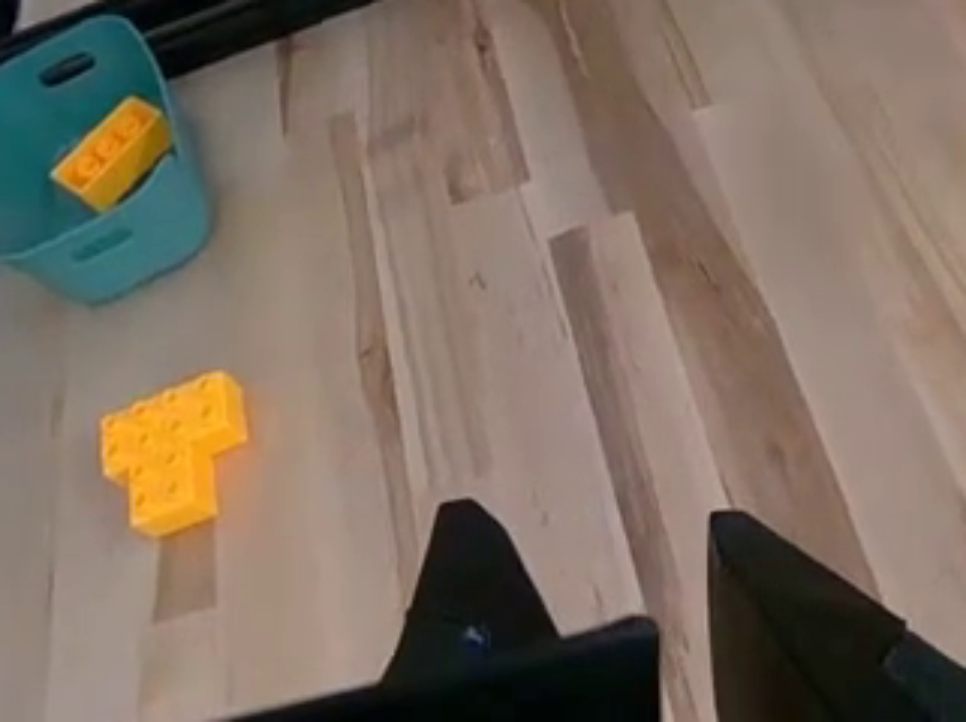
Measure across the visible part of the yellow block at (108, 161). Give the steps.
Actual size ≈ 6.5 cm
Edge pixels: (76, 194), (159, 111)
Apparent size = √((159 - 76)² + (194 - 111)²) = 117 px
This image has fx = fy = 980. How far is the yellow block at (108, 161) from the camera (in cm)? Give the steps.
Depth = focal length × actual size / apparent size = 980 × 6.5 / 117 = 54.4 cm
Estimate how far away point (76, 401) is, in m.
0.498
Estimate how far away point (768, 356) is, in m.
0.424
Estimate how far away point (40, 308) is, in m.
0.535
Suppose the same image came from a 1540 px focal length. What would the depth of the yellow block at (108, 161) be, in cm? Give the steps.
Depth = focal length × actual size / apparent size = 1540 × 6.5 / 117 = 85.6 cm
